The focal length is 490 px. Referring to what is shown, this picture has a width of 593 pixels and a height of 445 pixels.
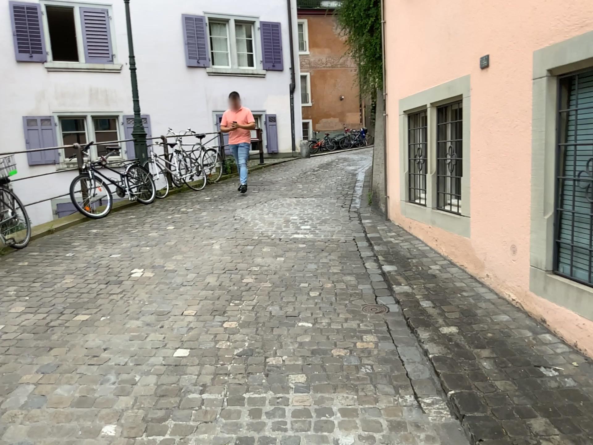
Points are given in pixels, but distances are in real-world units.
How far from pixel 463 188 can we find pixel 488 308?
1.10 metres

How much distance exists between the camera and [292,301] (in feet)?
11.7

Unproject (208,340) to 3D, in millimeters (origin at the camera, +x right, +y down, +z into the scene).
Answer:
(-499, 708, 2955)

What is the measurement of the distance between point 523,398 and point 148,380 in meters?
1.81

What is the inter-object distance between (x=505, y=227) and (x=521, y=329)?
27.9 inches

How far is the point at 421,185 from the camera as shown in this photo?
16.2 ft

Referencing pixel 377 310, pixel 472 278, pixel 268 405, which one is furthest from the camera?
pixel 472 278

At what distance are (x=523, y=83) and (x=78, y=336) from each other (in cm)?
310

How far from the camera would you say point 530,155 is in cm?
291

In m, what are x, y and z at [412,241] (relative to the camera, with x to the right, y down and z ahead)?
(1.21, 0.18, 4.94)

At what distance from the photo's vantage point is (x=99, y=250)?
16.4 ft

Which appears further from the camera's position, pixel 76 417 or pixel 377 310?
pixel 377 310

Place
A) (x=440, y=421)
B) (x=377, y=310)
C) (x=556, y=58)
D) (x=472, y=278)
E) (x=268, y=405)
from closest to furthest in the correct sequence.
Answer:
(x=440, y=421) → (x=268, y=405) → (x=556, y=58) → (x=377, y=310) → (x=472, y=278)

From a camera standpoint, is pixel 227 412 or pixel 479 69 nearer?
pixel 227 412

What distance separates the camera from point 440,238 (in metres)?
4.36

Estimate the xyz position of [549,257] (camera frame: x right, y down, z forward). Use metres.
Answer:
(1.46, 0.20, 2.80)

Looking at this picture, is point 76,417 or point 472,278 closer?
point 76,417

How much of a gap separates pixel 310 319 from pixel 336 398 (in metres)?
0.90

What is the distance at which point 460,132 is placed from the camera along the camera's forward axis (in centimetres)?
398

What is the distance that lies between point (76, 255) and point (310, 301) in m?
2.60

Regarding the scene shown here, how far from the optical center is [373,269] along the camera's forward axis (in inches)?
165

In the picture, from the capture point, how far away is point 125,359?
2.73 meters

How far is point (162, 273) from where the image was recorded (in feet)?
13.9
